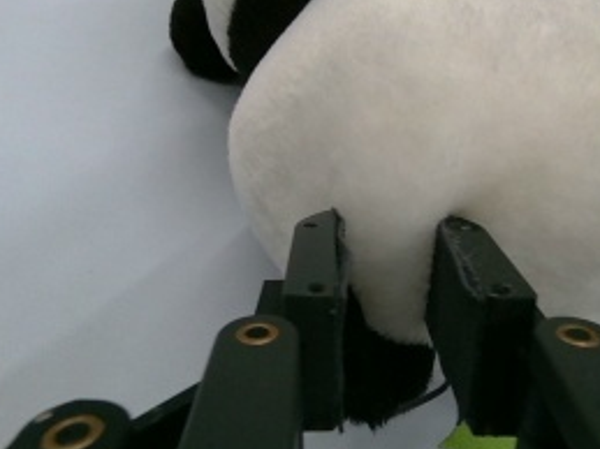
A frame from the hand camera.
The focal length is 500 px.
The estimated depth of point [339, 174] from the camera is 10.2 centimetres.
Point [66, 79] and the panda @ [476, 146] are 19.3 centimetres apart.
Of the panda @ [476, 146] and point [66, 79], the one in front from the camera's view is the panda @ [476, 146].
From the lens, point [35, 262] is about 16.8 centimetres away.
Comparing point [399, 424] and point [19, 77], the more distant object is point [19, 77].
